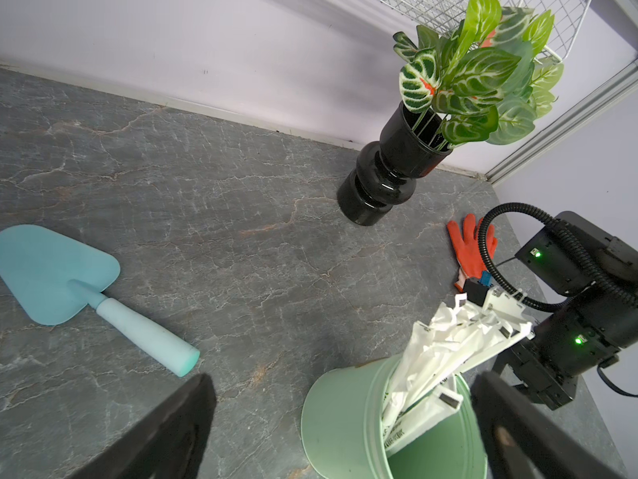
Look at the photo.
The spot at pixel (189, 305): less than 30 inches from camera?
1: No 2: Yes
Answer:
2
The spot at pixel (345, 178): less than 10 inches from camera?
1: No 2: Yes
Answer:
1
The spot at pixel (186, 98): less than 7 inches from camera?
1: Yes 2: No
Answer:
2
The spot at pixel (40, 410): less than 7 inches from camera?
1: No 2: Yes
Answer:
1
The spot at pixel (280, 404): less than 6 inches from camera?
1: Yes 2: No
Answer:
2
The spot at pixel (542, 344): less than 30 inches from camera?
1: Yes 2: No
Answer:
1
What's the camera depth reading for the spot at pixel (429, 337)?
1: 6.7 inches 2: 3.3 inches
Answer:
1
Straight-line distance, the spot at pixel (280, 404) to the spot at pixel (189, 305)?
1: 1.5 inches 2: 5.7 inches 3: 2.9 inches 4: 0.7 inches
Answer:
2
